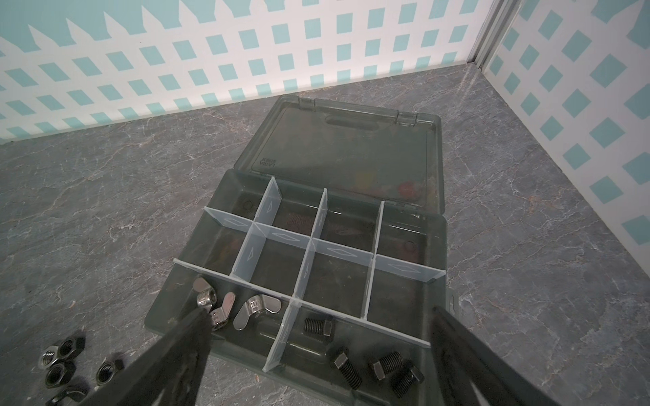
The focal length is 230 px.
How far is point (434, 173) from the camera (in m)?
0.355
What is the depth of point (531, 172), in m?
0.348
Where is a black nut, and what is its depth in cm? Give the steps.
Position in the image: (73, 344)
Endpoints: (58, 348), (83, 348)
Size in the image = 83 - 58 = 25 px
Actual size ≈ 2.9 cm
Depth = focal length · actual size / size in the image = 230 · 2.9 / 25 = 26.7 cm
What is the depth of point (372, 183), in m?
0.356
